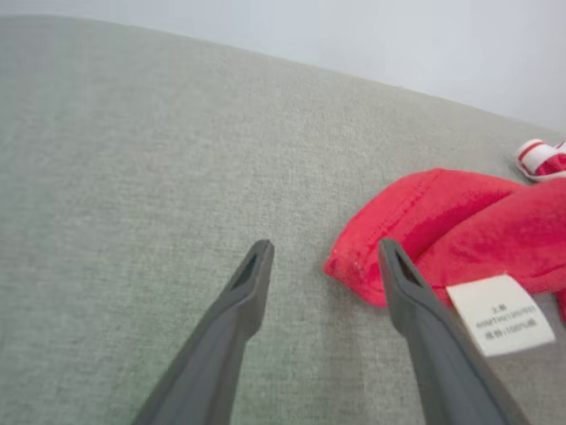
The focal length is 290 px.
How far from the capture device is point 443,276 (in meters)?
0.12

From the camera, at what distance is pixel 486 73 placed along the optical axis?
529 mm

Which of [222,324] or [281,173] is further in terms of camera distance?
[281,173]

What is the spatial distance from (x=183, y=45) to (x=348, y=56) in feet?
1.19

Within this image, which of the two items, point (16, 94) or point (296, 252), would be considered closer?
point (296, 252)

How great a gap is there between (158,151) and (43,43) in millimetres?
179

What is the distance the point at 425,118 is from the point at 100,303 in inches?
10.57

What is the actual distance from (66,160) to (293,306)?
13.7 centimetres

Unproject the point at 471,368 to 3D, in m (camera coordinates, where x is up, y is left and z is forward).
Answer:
(-0.033, -0.040, 0.054)

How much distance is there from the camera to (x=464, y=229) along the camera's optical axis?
121 mm

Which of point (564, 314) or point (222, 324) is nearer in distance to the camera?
point (222, 324)

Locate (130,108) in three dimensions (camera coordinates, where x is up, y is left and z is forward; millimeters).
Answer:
(64, 94, 192)

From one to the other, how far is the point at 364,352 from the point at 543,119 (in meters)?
0.78

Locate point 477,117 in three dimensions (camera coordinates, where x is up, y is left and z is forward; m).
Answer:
(0.104, -0.209, 0.287)

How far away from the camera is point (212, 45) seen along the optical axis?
293 mm

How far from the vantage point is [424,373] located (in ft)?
0.21

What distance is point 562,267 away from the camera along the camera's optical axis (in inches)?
4.16

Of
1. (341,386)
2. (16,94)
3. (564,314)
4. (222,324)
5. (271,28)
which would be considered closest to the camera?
(222,324)

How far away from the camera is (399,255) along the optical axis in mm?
89

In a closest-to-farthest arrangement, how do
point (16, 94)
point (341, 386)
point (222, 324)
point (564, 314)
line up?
1. point (222, 324)
2. point (341, 386)
3. point (564, 314)
4. point (16, 94)

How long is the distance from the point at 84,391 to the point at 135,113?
0.502 feet

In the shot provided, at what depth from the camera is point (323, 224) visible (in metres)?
0.15

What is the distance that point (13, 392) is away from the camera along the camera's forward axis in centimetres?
9.5
